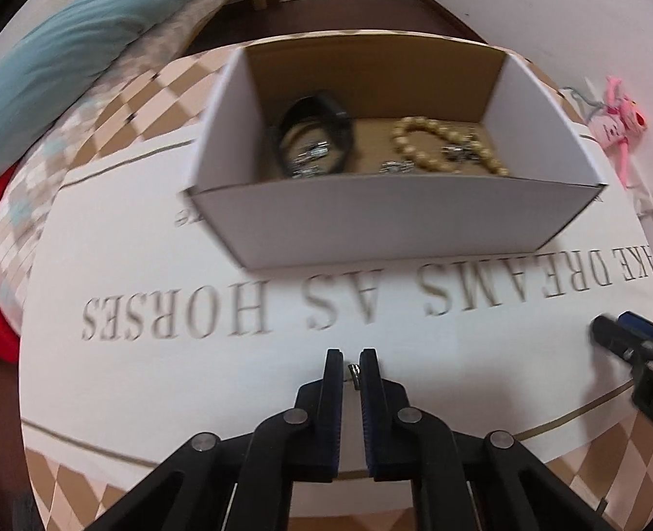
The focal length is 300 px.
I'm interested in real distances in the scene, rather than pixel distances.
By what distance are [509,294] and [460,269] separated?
33 millimetres

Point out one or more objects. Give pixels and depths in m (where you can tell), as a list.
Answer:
- teal blanket (55, 57)
- open white cardboard box (385, 222): 0.119 m
- tan bead bracelet (443, 144)
- white lettered tablecloth (152, 387): 0.136 m
- black bracelet (317, 118)

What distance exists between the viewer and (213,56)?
270mm

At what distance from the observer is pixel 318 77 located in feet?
0.542

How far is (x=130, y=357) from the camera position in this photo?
0.143 metres

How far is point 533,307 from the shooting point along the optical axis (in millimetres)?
138

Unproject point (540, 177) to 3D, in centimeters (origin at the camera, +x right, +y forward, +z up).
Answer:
(12.4, 13.6, 5.4)

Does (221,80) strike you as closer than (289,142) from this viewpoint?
Yes

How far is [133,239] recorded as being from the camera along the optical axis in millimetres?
175

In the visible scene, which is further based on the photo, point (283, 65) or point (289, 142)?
point (289, 142)

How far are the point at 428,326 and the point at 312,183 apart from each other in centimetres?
9.2

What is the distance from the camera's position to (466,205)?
107 mm

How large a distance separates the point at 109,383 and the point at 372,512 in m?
0.166

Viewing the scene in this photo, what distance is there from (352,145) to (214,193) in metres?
0.103

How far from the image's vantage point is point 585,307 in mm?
134

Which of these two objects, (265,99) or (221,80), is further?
(265,99)

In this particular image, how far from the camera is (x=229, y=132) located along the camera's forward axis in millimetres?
129

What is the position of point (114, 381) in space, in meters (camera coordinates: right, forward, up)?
(-0.131, 0.137, -0.067)
